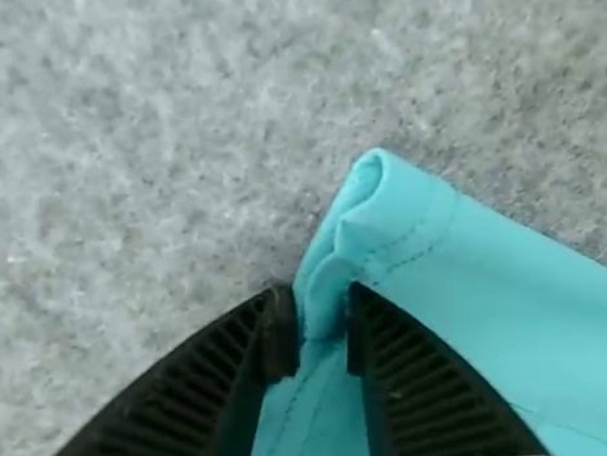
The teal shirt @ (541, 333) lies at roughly 13.2cm from the camera.
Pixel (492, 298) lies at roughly 12.8cm from the camera.
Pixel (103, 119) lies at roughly 10.7cm from the camera.
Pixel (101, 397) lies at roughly 12.4cm from the camera.
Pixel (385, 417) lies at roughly 9.1cm from the camera.
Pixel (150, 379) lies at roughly 10.0cm from the camera.
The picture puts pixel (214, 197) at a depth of 11.4cm.
